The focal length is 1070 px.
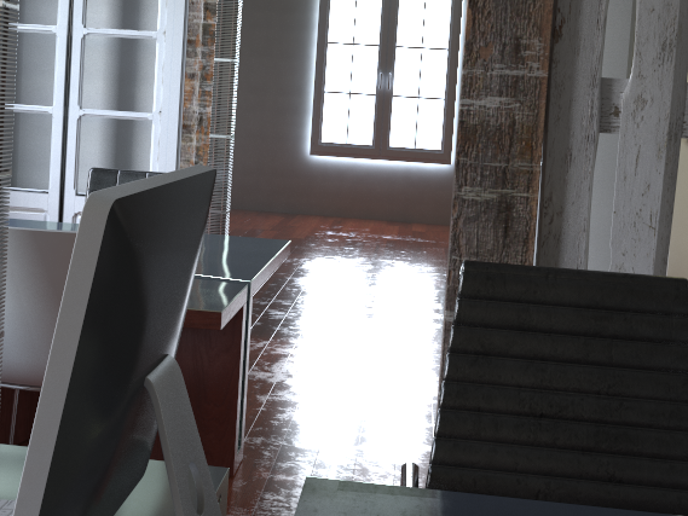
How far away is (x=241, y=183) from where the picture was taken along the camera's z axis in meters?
12.2

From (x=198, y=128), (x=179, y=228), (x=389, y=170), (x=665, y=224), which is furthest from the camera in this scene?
(x=389, y=170)

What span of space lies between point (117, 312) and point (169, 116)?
4707 millimetres

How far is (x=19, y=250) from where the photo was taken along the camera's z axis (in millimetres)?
2851

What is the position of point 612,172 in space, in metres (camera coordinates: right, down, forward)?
(0.64, -0.21, 2.58)

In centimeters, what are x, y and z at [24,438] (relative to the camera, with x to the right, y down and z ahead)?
(-116, 65, 391)

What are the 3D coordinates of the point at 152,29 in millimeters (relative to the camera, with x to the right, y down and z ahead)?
(-1068, -1276, 5862)

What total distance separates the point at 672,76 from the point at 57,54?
13.2ft

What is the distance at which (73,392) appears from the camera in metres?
0.93

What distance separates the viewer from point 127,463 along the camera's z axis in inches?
46.0

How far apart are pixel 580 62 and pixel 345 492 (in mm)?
1131

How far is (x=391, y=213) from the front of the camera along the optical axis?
12.1 metres

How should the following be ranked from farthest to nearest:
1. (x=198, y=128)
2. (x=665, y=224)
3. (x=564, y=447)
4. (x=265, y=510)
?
(x=198, y=128) → (x=265, y=510) → (x=665, y=224) → (x=564, y=447)

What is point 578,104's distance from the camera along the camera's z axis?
7.54 feet

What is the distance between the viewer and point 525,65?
2.25 meters

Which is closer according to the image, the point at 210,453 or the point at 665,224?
the point at 665,224

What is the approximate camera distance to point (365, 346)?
5.86 metres

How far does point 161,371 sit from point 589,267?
5.44 feet

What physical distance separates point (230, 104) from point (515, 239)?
11.2 ft

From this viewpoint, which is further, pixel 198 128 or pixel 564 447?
pixel 198 128

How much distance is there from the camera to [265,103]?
1207 cm

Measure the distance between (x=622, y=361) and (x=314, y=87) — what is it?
10.1 m

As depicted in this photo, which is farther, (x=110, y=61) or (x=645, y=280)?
(x=110, y=61)
